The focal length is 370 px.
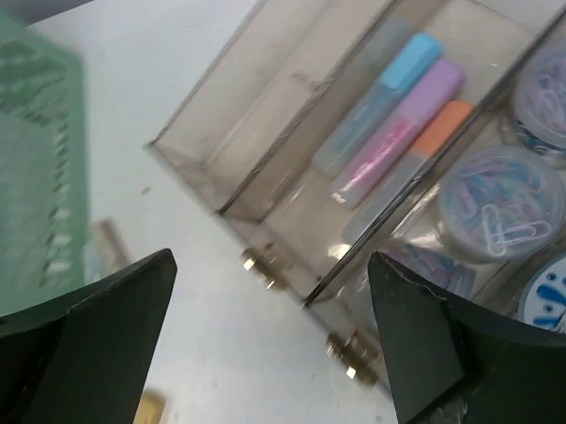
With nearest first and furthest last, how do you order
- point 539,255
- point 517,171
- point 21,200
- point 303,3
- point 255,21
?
1. point 517,171
2. point 539,255
3. point 255,21
4. point 303,3
5. point 21,200

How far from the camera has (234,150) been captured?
311 mm

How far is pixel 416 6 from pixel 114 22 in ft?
1.003

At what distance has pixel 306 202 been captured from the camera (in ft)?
0.921

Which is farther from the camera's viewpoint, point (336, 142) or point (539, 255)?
point (336, 142)

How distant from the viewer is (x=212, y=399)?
289 mm

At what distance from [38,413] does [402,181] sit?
230 mm

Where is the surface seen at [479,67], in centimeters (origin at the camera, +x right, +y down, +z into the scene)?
(13.3, -9.9, 24.8)

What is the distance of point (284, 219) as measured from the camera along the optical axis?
28.5 centimetres

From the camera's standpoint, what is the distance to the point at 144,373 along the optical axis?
0.120 m

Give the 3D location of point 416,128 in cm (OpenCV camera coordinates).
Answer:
(8.8, -5.5, 24.2)

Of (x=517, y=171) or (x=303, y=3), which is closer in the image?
(x=517, y=171)

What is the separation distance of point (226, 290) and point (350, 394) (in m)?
0.121

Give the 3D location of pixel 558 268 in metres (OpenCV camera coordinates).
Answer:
(0.119, 0.024, 0.155)

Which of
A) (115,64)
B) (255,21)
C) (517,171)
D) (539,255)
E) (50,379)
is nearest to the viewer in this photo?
(50,379)

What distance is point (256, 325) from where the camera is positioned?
284mm

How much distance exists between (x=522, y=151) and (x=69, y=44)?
0.444 m

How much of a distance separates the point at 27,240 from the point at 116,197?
0.267 ft

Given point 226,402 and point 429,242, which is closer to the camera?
point 429,242

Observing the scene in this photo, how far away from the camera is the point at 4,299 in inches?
10.85

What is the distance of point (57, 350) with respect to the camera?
75 millimetres

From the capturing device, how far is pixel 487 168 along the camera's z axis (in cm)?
19.5

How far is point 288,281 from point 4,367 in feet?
0.556
